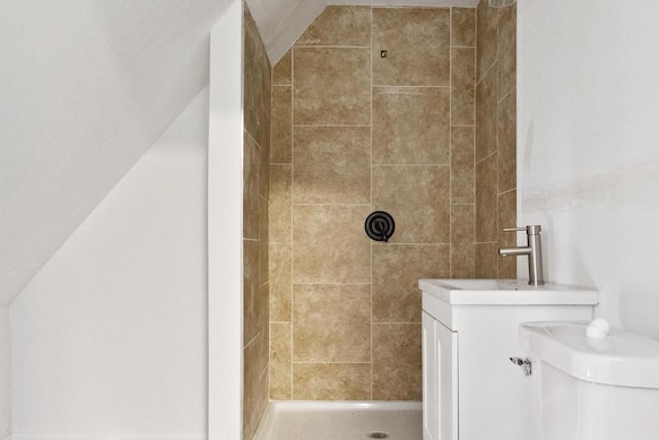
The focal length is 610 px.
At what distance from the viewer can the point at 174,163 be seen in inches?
107

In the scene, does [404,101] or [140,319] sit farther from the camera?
[404,101]

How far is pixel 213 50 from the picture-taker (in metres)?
2.35

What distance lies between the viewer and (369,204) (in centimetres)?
337

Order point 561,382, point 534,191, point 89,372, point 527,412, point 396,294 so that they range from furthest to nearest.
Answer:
point 396,294 → point 89,372 → point 534,191 → point 527,412 → point 561,382

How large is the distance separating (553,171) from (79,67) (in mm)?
1550

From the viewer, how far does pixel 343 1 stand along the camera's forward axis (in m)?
3.36

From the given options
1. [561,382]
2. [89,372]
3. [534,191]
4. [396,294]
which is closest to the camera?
[561,382]

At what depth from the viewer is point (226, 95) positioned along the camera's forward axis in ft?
7.66

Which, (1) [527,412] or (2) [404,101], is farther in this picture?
(2) [404,101]

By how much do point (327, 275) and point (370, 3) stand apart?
1.52 m

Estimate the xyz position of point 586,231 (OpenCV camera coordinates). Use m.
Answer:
(0.76, 0.03, 1.81)

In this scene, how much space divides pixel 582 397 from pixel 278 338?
239 cm

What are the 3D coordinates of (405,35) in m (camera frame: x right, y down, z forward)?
(0.42, -1.03, 3.40)

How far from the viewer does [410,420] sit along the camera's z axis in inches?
124

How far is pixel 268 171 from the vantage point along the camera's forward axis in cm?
330

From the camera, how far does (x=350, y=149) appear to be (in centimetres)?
339

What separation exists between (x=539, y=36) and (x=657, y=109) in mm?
934

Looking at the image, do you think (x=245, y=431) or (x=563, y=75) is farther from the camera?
(x=245, y=431)

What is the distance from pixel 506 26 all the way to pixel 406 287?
1442 millimetres

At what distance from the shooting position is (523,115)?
243 cm

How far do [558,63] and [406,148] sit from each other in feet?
4.55

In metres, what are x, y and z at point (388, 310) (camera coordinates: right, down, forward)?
(0.32, 0.50, 3.37)
